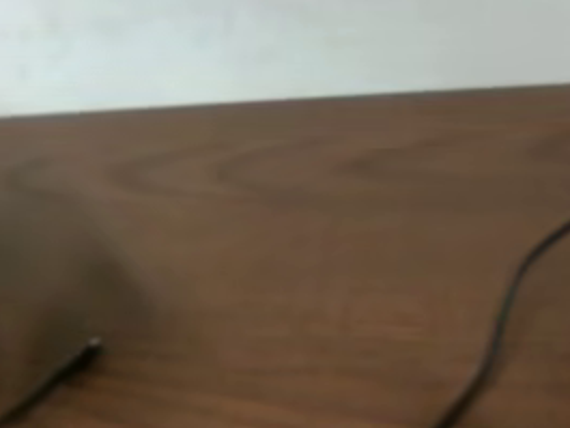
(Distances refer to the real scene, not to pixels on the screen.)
the spot at pixel (317, 91) ↔ the spot at pixel (153, 386) distance: 309 millimetres
the spot at pixel (11, 244) z distance from camera: 547 millimetres
the spot at pixel (31, 261) depth from viewpoint: 523 millimetres
